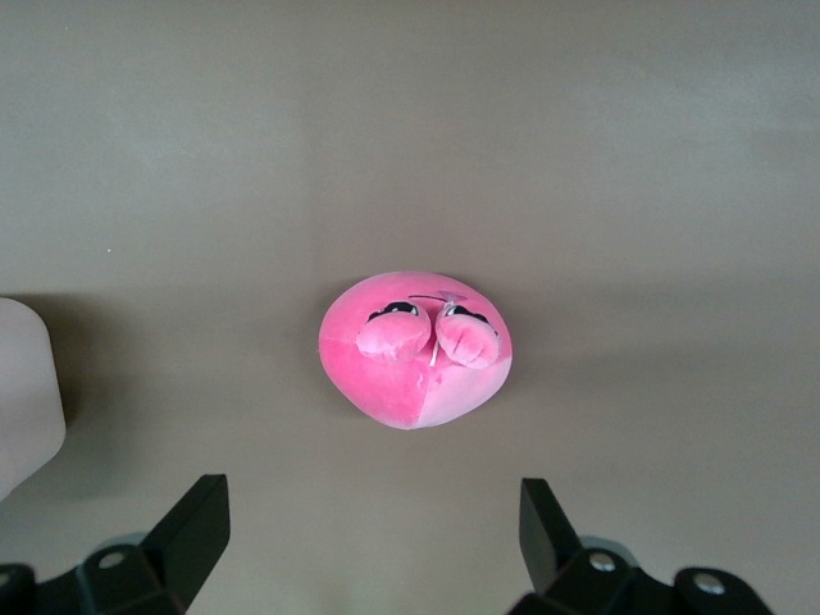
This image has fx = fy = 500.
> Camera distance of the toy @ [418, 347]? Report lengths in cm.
Approximately 36.9 cm.
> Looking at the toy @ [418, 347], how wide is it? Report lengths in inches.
That'd be about 6.3 in.
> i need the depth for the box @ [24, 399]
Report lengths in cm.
I'd estimate 50.0 cm.
